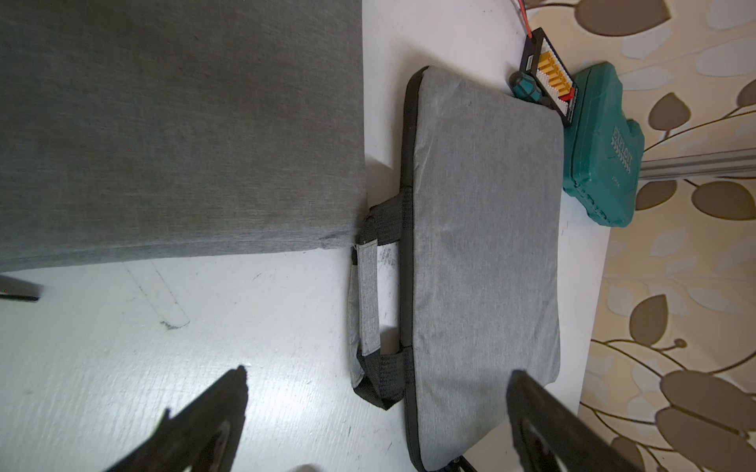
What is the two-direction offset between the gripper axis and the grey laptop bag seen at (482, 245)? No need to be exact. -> right by 0.12m and down by 0.06m
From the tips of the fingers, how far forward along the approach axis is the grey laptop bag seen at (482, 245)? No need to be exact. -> 0.20m
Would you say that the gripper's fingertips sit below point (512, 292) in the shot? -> yes
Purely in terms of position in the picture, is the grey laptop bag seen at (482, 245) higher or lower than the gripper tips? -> higher
